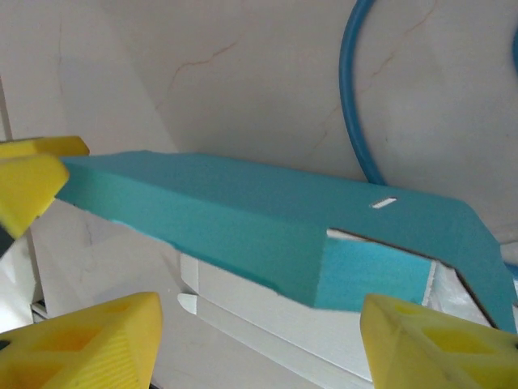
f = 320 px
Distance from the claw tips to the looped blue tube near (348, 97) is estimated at 6.6 inches.
